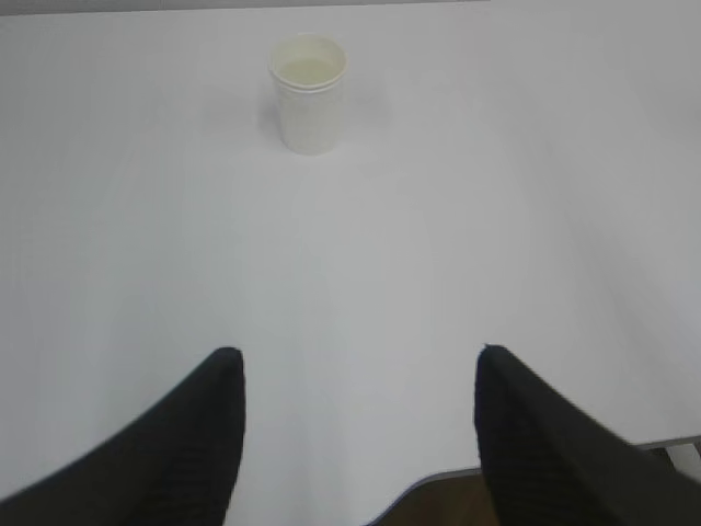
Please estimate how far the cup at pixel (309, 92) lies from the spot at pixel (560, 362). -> approx 28.3 cm
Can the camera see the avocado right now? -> No.
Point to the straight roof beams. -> The camera can't see the straight roof beams from here.
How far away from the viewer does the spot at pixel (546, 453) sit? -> 8.1 cm from the camera.
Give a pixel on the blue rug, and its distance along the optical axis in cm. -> I don't see the blue rug anywhere in the frame.
